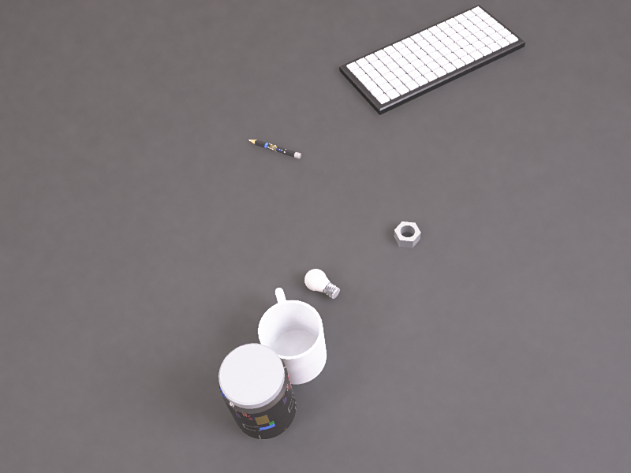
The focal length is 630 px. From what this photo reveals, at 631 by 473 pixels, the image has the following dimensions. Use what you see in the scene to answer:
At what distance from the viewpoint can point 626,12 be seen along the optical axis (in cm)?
114.6

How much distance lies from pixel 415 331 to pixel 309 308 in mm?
152

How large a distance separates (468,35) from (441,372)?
63.1cm

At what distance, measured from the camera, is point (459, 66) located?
1074 millimetres

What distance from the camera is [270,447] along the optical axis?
75.1 centimetres

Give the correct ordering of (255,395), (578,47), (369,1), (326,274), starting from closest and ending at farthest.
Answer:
(255,395) → (326,274) → (578,47) → (369,1)

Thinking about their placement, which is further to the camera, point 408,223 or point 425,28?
point 425,28

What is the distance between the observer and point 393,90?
1.053 metres

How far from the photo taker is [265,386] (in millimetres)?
671

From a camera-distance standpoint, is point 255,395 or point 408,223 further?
point 408,223

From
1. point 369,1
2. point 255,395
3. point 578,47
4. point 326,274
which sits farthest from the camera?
point 369,1

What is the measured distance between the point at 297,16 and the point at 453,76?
0.337 meters

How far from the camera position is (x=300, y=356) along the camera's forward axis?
2.392ft

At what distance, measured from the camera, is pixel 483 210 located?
922 mm

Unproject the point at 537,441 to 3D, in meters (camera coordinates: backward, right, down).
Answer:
(-0.733, 0.257, 0.237)

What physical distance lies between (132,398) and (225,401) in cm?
17.8

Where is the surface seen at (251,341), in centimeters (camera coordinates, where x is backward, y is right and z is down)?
(-83.1, -8.4, 13.8)

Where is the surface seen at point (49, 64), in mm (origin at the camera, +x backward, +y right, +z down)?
(-1183, -498, -322)

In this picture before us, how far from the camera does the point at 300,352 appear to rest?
2.665 feet

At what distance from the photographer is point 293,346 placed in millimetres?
818

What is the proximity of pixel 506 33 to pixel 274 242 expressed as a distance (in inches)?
22.57

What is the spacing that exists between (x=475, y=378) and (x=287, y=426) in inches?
9.36

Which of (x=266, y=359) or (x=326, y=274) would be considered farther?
(x=326, y=274)
